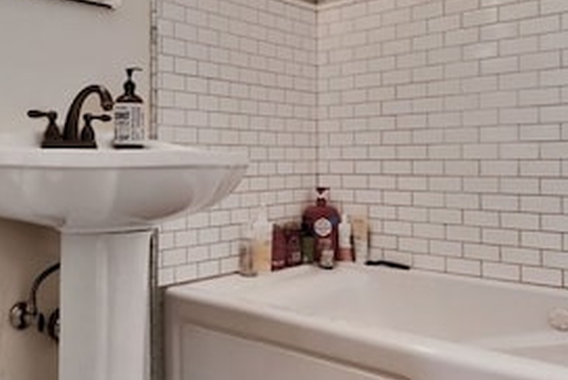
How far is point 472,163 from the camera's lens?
2065 mm

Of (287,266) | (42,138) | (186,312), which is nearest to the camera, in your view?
(42,138)

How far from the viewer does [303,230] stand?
2.25 meters

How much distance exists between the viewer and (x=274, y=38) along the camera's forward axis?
213cm

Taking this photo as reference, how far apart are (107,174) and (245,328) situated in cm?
77

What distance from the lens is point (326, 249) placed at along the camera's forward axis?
2.19 metres

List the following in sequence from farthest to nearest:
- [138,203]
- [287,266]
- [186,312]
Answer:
[287,266] > [186,312] > [138,203]

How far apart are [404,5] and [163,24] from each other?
3.02 feet

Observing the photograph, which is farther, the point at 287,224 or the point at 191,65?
the point at 287,224

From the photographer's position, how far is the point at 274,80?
6.99 ft

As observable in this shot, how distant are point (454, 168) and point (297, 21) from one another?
78cm

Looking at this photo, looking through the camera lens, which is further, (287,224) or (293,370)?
(287,224)

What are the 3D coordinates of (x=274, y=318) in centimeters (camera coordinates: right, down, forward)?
(-4, 33, 154)

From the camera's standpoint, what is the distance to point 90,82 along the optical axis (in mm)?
1479

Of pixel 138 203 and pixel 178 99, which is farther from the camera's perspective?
pixel 178 99

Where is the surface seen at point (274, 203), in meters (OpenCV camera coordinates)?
(-0.05, 0.05, 2.14)

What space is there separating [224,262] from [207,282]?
0.38ft

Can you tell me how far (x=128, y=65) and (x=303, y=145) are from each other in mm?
897

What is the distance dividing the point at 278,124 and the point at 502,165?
0.73m

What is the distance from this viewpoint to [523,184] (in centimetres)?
199

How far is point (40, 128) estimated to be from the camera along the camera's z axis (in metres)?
1.35

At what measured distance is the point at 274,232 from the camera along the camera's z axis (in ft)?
6.90

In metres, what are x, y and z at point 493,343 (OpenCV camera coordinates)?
(0.60, 0.46, 1.97)
